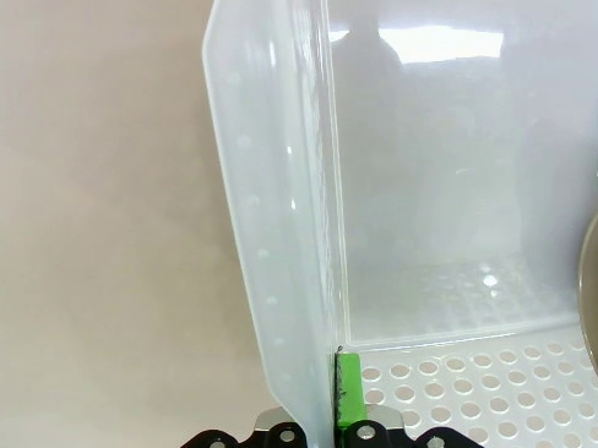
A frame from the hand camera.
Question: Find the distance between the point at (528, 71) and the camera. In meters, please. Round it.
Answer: Around 0.14 m.

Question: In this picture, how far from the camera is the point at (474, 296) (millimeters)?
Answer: 178 mm or so.

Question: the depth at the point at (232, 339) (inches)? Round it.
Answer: Approximately 8 in.

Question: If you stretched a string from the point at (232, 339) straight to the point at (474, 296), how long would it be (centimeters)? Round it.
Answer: Close to 11 cm.

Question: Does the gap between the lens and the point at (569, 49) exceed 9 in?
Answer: Nope

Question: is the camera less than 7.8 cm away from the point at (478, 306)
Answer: Nope

